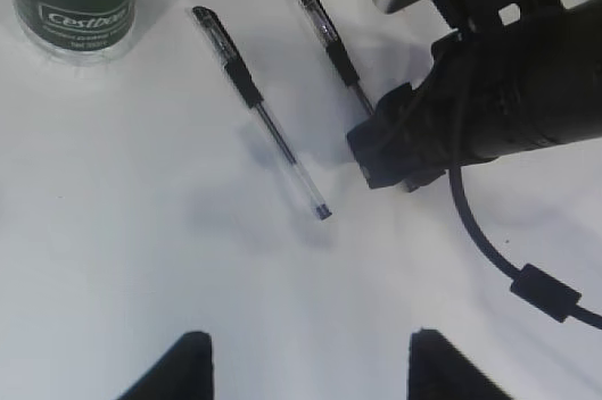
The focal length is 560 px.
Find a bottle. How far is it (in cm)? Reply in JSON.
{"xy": [75, 11], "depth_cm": 25.4}
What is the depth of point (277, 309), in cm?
33.2
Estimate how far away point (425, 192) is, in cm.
38.4
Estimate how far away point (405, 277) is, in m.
0.367
